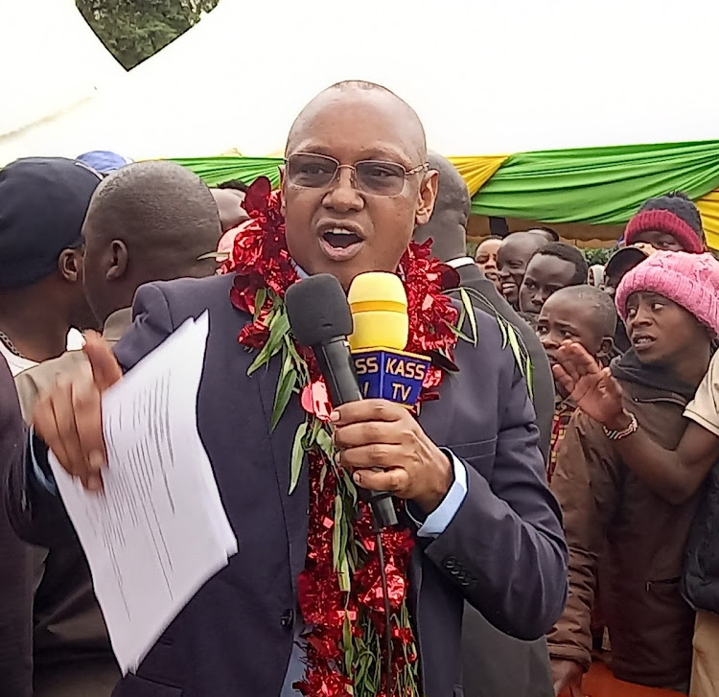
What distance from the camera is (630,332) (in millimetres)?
3479

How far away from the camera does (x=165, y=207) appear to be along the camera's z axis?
8.14ft

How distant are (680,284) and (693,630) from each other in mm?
1064

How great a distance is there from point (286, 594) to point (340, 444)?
14.8 inches

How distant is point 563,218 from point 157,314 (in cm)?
774

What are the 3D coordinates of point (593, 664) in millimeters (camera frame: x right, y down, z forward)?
(796, 1074, 3631)

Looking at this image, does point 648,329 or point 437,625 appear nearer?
point 437,625

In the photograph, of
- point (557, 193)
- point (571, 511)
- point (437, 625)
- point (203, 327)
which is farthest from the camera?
point (557, 193)

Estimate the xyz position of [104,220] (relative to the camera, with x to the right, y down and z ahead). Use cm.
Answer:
(-58, -29, 245)

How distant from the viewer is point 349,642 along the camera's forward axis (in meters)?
1.72

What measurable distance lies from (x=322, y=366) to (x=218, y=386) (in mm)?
321

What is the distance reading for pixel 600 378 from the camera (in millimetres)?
2674

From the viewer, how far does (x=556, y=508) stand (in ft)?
6.33

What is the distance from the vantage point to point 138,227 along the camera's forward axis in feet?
8.05

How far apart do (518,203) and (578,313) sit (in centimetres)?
519

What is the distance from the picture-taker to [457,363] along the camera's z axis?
193 centimetres

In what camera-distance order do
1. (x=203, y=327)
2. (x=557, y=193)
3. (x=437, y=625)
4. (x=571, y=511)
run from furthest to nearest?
(x=557, y=193) > (x=571, y=511) > (x=437, y=625) > (x=203, y=327)

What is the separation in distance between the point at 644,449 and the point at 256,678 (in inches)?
67.3

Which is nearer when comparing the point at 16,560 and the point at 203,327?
the point at 203,327

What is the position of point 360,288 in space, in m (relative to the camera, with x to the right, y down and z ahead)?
(0.00, -0.09, 1.63)

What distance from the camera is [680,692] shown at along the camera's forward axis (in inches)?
130

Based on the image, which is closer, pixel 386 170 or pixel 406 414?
pixel 406 414

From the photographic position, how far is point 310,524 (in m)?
1.76
